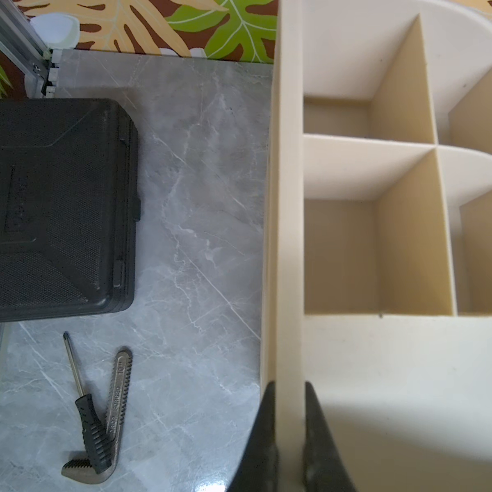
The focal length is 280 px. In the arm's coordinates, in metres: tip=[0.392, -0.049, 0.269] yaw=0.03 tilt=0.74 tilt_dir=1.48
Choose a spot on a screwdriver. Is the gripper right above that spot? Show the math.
Screwdriver: at (93, 429)
Where the gripper would land: (265, 344)
Error right in the picture ≈ -0.178 m
Error up in the picture ≈ -0.077 m
Picture right, in the arm's axes = (cos(yaw), sin(yaw)) = (cos(0.03), sin(0.03)) = (1.000, 0.030)
Picture up, in the arm's axes = (-sin(yaw), cos(yaw)) = (-0.030, 1.000)
Move = error right × picture right + error up × picture up = -0.178 × (1.000, 0.030) + (-0.077) × (-0.030, 1.000) = (-0.176, -0.082) m
Goal = tip + move = (0.392, -0.049) + (-0.176, -0.082) = (0.216, -0.131) m
Distance to move = √((-0.176)² + (-0.082)²) = 0.194 m
Lined up (within 0.02 m)? 0.194 ≥ 0.02, so no
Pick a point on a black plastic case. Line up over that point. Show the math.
Black plastic case: at (33, 255)
Where the gripper would land: (265, 344)
Error right in the picture ≈ -0.237 m
Error up in the picture ≈ 0.086 m
Picture right, in the arm's axes = (cos(yaw), sin(yaw)) = (cos(0.03), sin(0.03)) = (1.000, 0.030)
Picture up, in the arm's axes = (-sin(yaw), cos(yaw)) = (-0.030, 1.000)
Move = error right × picture right + error up × picture up = -0.237 × (1.000, 0.030) + 0.086 × (-0.030, 1.000) = (-0.240, 0.079) m
Goal = tip + move = (0.392, -0.049) + (-0.240, 0.079) = (0.152, 0.030) m
Distance to move = √((-0.240)² + 0.079²) = 0.253 m
Lined up to begin with (within 0.02 m)? 0.253 ≥ 0.02, so no
